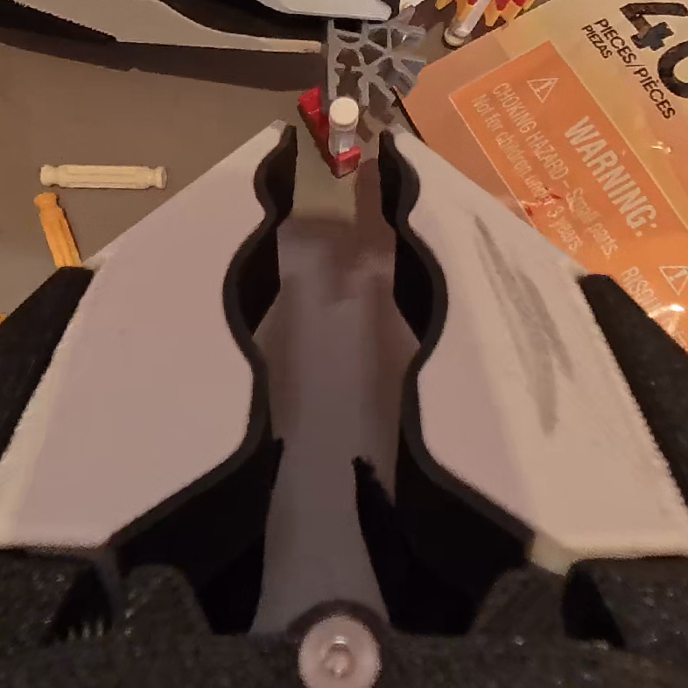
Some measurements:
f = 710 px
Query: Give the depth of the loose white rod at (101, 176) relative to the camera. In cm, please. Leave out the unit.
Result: 18.4
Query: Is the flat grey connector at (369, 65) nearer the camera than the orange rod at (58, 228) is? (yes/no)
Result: yes
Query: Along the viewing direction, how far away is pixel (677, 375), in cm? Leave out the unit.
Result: 8.2
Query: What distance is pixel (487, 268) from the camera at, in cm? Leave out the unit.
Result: 9.6
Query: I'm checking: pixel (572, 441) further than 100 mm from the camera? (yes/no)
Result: no
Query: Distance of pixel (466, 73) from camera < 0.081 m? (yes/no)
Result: no
